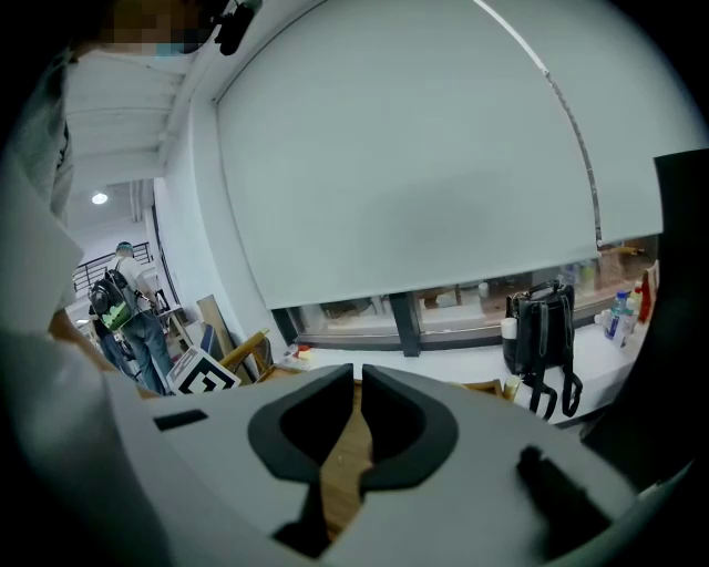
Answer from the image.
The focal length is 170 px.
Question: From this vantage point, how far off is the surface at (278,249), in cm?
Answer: 83.7

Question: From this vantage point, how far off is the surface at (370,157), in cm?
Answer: 51.2

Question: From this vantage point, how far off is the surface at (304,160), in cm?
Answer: 61.2

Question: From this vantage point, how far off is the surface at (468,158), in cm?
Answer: 39.3

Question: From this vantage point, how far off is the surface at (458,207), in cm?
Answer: 45.9

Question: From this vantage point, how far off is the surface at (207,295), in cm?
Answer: 109.5

